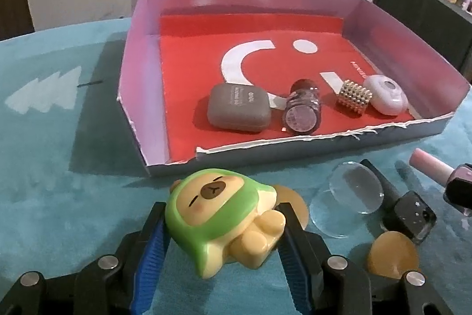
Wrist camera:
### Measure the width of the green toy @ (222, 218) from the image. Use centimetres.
4.1

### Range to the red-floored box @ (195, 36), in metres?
0.318

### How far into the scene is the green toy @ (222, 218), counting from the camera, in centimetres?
9.2

